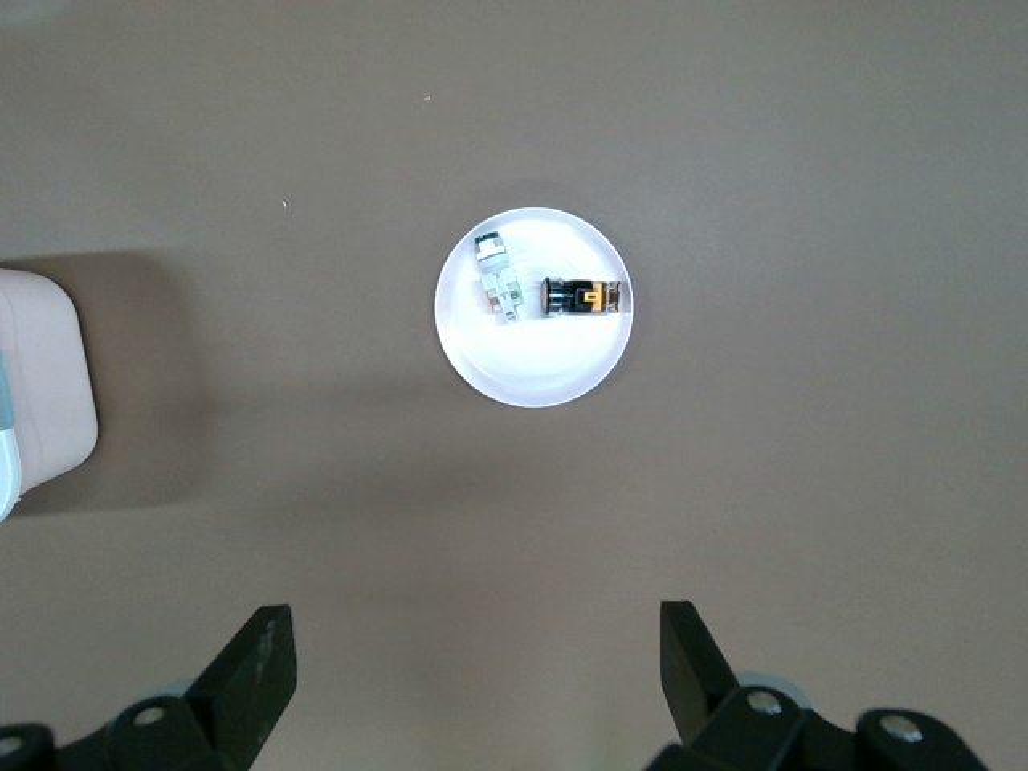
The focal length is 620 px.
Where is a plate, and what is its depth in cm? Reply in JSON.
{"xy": [540, 360], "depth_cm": 59.9}
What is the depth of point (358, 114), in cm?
57.1
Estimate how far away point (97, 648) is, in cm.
66.0
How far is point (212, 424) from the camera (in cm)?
61.9
